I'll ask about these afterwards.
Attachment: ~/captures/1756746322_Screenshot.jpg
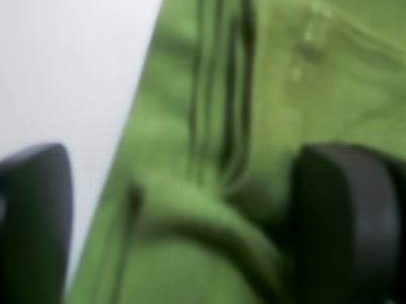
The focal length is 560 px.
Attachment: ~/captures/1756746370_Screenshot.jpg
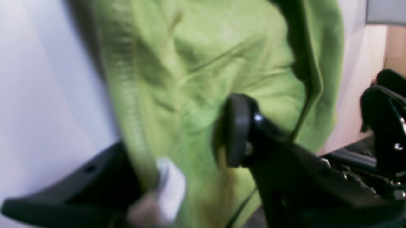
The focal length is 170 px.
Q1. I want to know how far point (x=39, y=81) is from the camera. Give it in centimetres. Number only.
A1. 7.0

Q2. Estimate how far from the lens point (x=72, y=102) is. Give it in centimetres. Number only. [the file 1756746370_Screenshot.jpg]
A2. 7.7

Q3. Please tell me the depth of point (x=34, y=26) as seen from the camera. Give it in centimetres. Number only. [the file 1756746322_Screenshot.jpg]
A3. 13.7

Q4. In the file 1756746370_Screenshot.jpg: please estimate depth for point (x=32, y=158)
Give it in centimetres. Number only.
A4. 7.3

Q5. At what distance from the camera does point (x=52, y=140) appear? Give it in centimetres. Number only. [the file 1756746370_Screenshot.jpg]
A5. 7.6

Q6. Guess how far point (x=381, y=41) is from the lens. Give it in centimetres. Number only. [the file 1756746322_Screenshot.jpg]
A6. 13.5

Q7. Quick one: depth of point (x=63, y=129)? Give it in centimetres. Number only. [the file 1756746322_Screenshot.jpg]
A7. 13.3

